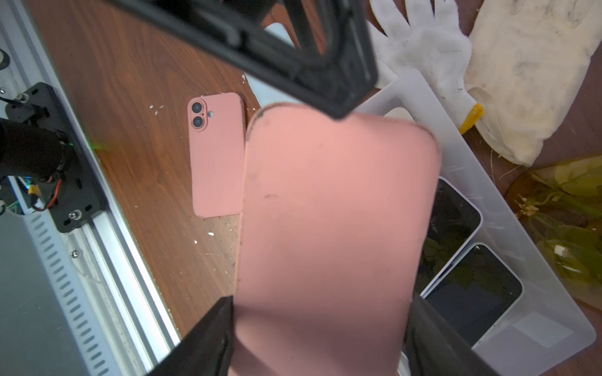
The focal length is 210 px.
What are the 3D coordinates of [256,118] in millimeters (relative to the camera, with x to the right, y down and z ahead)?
(-19, -24, 79)

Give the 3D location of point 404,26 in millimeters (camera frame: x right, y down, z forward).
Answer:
(130, -200, 278)

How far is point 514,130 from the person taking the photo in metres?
0.25

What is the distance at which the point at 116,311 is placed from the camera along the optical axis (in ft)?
0.92

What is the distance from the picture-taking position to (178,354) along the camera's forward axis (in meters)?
0.06

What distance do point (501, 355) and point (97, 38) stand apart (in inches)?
25.42

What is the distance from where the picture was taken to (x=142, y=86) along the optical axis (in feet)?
1.00

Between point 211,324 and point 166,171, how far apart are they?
0.28 metres

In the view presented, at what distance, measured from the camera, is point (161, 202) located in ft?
0.94

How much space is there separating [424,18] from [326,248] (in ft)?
1.10

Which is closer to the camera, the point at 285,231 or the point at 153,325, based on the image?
the point at 285,231

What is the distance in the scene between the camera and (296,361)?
0.09 metres

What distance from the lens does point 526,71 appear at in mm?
261

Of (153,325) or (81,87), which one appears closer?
(153,325)

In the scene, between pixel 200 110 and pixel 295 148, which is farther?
pixel 200 110

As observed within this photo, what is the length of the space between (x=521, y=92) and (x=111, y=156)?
0.55 metres

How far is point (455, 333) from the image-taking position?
0.07m
